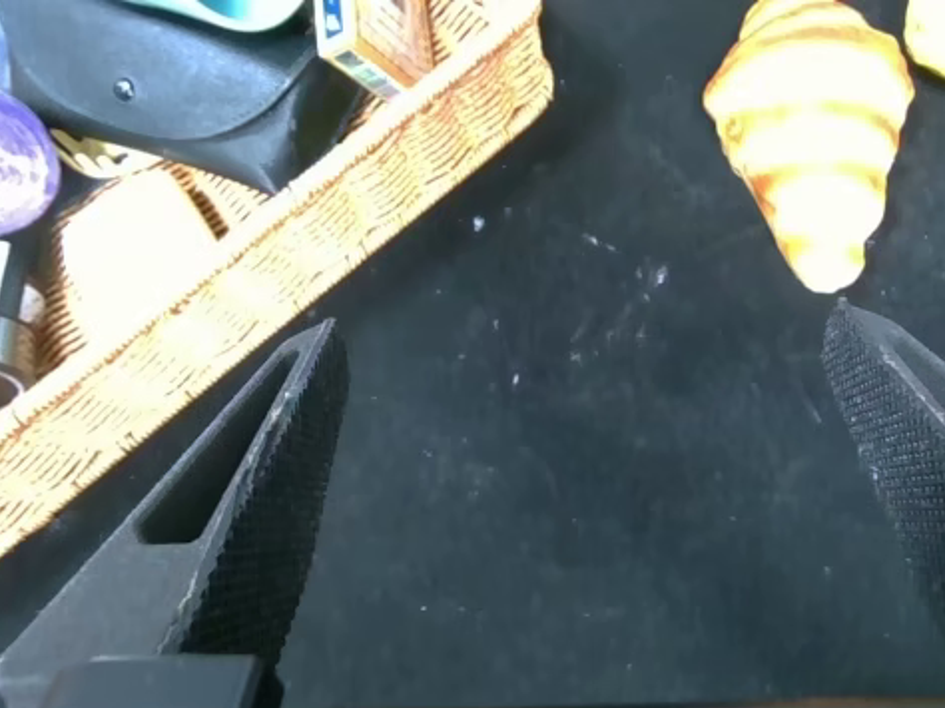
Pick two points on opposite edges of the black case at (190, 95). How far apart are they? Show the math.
True size ≈ 16.3 cm
Edge pixels: (12, 76), (351, 113)
Size in pixels = √((351 - 12)² + (113 - 76)²) = 341 px
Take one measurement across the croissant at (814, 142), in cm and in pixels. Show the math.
True size ≈ 7.6 cm
Edge pixels: (714, 118), (892, 162)
Size in pixels = √((892 - 714)² + (162 - 118)²) = 183 px
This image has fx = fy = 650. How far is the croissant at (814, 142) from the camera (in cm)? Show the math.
Distance = focal length · true size / size in pixels = 650 · 7.6 / 183 = 27.0 cm
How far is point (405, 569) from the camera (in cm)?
27.0
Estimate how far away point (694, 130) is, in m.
0.312
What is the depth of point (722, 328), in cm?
28.2
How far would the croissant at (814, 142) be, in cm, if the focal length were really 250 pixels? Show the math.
Distance = focal length · true size / size in pixels = 250 · 7.6 / 183 = 10.4 cm
